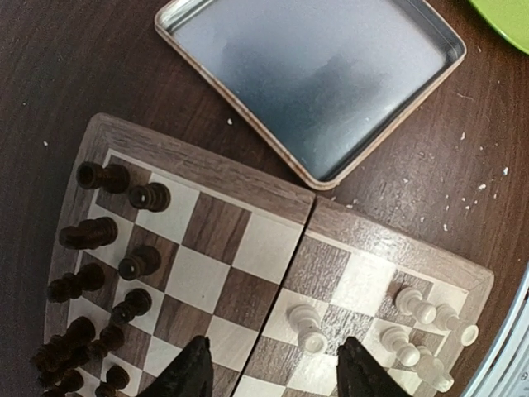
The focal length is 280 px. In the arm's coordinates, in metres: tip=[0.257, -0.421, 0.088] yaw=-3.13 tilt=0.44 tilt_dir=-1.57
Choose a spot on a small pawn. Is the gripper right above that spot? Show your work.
Small pawn: pixel (410, 302)
Spot straight below the gripper: (274, 306)
Gap right in the image ≈ 0.074 m
Gap up in the image ≈ 0.001 m
Image right, in the arm's axes = (cos(yaw), sin(yaw)) = (cos(-3.13), sin(-3.13)) = (-1.000, -0.012)
Image up, in the arm's axes = (-sin(yaw), cos(yaw)) = (0.012, -1.000)
Move = gap right * image right + gap up * image up = 0.074 * (-1.000, -0.012) + 0.001 * (0.012, -1.000) = (-0.074, -0.002) m
Target = tip + move = (0.257, -0.421) + (-0.074, -0.002) = (0.183, -0.423) m
Distance to move = sqrt((-0.074)^2 + (-0.002)^2) = 0.074 m
Lined up (within 0.02 m)? 0.074 >= 0.02, so no
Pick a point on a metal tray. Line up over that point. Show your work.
Metal tray: pixel (324, 76)
Spot straight below the gripper: (274, 306)
Gap right in the image ≈ 0.032 m
Gap up in the image ≈ 0.139 m
Image right, in the arm's axes = (cos(yaw), sin(yaw)) = (cos(-3.13), sin(-3.13)) = (-1.000, -0.012)
Image up, in the arm's axes = (-sin(yaw), cos(yaw)) = (0.012, -1.000)
Move = gap right * image right + gap up * image up = 0.032 * (-1.000, -0.012) + 0.139 * (0.012, -1.000) = (-0.030, -0.139) m
Target = tip + move = (0.257, -0.421) + (-0.030, -0.139) = (0.227, -0.560) m
Distance to move = sqrt((-0.030)^2 + (-0.139)^2) = 0.142 m
Lined up already (within 0.02 m)? 0.142 >= 0.02, so no
